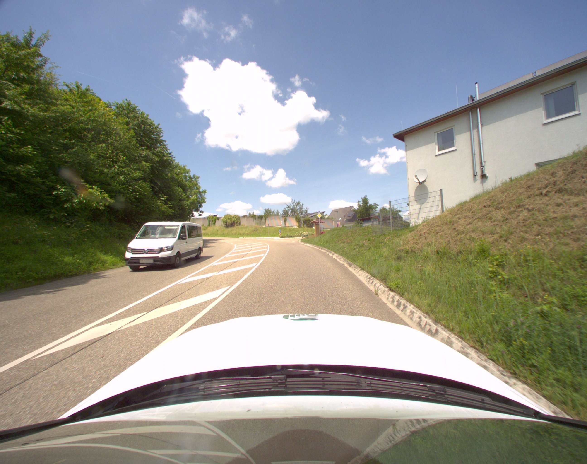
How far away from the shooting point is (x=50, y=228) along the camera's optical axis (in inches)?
416

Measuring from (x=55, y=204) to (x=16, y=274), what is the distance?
17.9 feet

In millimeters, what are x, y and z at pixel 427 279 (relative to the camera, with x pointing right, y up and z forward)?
(2655, -985, 4500)

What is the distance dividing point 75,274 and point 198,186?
3766 cm

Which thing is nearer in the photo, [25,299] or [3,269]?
[25,299]

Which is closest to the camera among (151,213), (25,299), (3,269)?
(25,299)

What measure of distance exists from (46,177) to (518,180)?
1956 centimetres

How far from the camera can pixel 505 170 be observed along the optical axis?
31.7 feet

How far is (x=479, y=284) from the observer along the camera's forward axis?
356 centimetres

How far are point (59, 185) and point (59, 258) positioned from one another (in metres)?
4.35

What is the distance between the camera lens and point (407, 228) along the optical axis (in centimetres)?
1054

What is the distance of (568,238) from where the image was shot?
3242 mm

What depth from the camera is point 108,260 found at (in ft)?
37.5

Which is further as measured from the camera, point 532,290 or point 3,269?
point 3,269

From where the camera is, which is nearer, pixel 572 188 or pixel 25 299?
pixel 572 188

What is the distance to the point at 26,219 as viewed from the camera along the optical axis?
9.95 m

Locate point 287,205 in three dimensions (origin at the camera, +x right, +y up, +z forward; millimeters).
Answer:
(-3266, 7662, 67662)

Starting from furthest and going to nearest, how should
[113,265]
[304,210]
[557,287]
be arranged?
[304,210], [113,265], [557,287]

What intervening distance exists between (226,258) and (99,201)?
727cm

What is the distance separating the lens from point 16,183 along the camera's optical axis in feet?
32.5

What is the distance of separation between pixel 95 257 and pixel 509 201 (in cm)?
1649

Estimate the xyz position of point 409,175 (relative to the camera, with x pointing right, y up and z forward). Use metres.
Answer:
(6.46, 3.12, 12.71)

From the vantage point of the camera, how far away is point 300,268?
31.1ft
